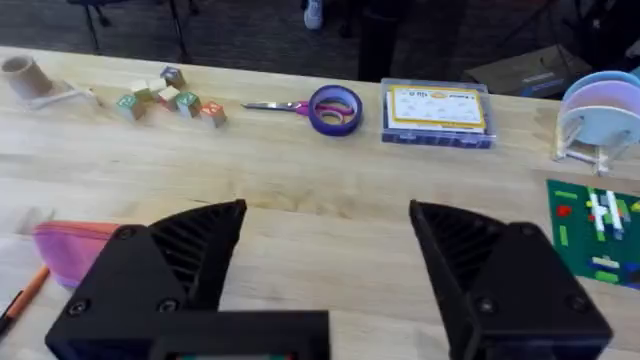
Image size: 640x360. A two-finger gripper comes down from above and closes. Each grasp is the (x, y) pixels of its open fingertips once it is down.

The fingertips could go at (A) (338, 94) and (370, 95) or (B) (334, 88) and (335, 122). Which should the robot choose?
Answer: B

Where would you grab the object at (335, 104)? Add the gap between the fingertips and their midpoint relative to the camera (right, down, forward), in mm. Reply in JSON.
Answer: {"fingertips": [[338, 117], [371, 117]], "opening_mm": 60, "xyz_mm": [56, -104, 666]}

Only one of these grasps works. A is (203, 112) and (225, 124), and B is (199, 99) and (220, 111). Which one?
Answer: A

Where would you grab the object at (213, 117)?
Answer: [[198, 131], [229, 106]]

